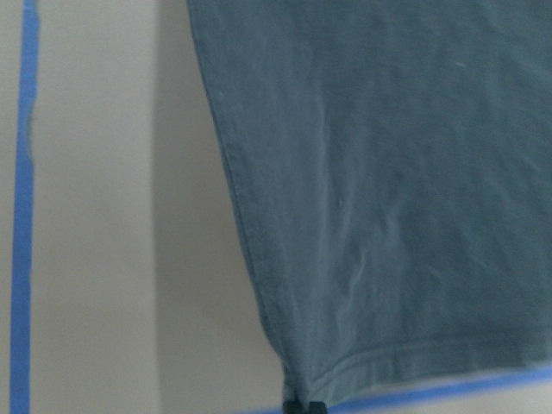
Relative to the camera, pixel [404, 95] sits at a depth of 28.5 centimeters.
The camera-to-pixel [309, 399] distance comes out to 16.8 centimeters.
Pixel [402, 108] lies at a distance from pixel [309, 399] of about 20.5 centimeters.
